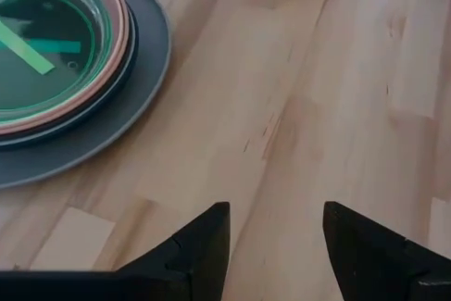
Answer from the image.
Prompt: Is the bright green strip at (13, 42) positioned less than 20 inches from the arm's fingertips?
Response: Yes

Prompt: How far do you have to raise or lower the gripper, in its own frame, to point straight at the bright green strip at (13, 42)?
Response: Up: 2.7 inches

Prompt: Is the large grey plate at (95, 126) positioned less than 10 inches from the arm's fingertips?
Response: Yes

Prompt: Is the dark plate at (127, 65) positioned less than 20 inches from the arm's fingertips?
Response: Yes

